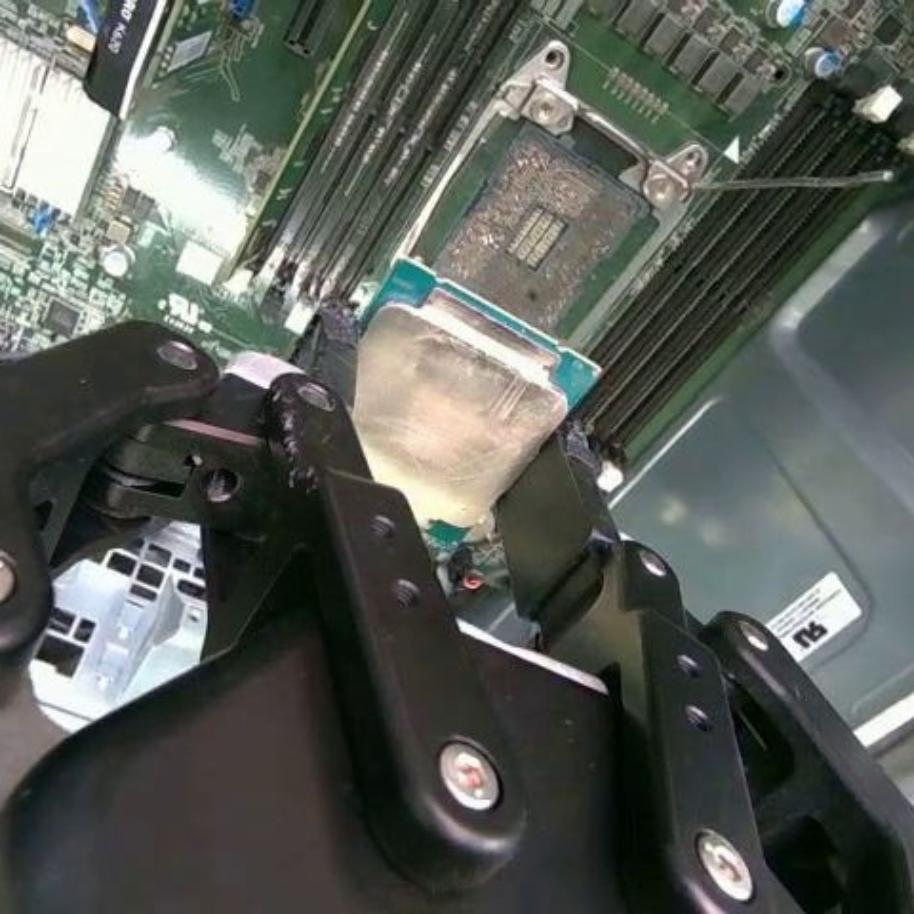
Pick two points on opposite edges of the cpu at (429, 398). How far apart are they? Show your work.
Physical span ≈ 4.0 cm
Endpoints: (359, 356), (530, 459)
Span in pixels = √((530 − 359)² + (459 − 356)²) = 200 px
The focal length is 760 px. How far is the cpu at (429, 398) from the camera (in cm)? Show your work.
Distance from the camera = focal length × physical span / span in pixels = 760 × 4.0 / 200 = 15.2 cm
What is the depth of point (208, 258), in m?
0.26
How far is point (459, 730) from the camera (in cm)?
6.5
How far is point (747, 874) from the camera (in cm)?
6.7
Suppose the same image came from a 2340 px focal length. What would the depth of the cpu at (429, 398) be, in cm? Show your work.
Distance from the camera = focal length × physical span / span in pixels = 2340 × 4.0 / 200 = 46.8 cm
